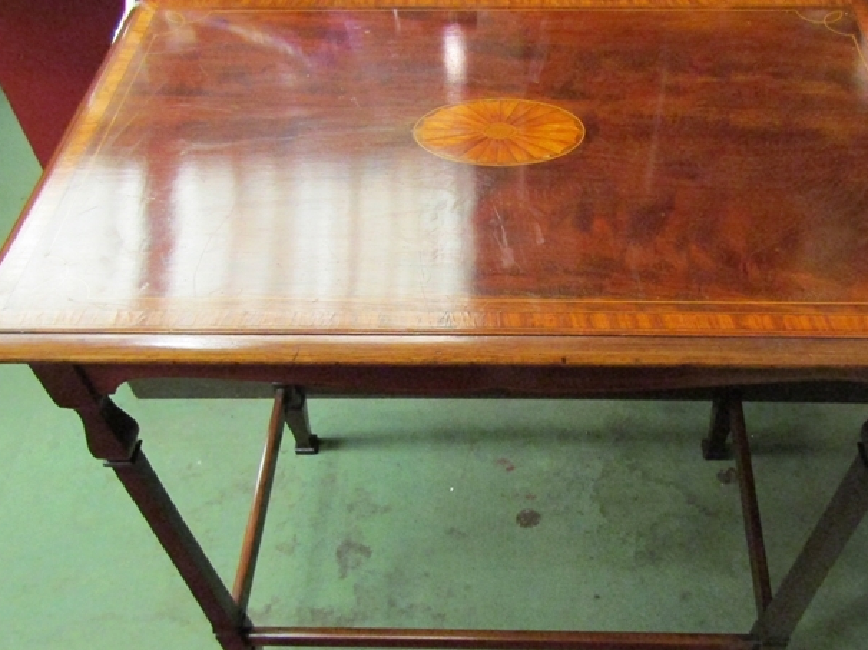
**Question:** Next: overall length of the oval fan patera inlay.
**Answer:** 0.155 m.

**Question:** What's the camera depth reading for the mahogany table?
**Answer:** 0.886 m.

